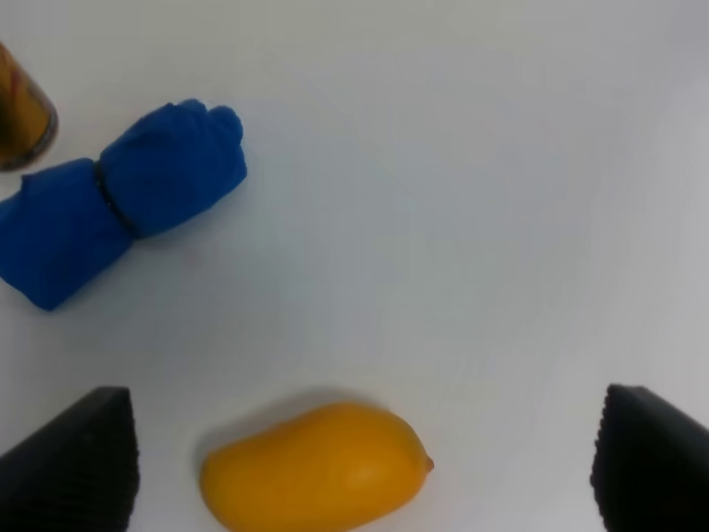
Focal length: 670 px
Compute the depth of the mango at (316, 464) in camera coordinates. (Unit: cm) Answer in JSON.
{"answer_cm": 34.5}

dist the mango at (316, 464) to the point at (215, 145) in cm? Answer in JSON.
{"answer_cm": 18.9}

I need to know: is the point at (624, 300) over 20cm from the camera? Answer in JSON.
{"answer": true}

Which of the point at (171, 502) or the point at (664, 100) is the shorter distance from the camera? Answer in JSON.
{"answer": "point at (171, 502)"}

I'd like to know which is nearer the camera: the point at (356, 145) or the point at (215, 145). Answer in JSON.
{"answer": "point at (215, 145)"}

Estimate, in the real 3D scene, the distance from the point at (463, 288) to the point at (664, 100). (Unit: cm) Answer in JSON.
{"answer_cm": 20.0}

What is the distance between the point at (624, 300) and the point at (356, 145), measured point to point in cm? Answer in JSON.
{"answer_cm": 20.1}

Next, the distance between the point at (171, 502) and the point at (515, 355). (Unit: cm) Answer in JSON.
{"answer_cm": 22.1}

